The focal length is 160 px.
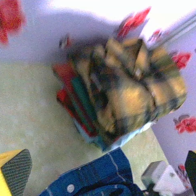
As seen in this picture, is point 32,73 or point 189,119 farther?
point 189,119

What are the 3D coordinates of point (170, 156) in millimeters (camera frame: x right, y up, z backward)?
(349, -282, -750)

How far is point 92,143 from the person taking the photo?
1.424 feet

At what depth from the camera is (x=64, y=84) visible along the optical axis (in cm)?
36.0

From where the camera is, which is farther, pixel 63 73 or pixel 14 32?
pixel 63 73

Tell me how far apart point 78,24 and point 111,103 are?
0.661 ft

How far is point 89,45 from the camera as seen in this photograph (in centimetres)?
47.3

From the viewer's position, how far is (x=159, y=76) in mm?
453

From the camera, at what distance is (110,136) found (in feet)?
1.081

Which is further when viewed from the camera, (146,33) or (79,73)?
(146,33)

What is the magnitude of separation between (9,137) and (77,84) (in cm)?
17.0

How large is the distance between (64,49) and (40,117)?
19.1cm

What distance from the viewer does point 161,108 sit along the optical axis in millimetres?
392

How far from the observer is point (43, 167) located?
1.102 feet

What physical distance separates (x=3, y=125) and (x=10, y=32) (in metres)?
0.179

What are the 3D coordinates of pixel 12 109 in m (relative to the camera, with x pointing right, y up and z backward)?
(-0.180, -0.024, -0.345)

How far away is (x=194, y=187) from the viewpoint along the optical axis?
83 millimetres
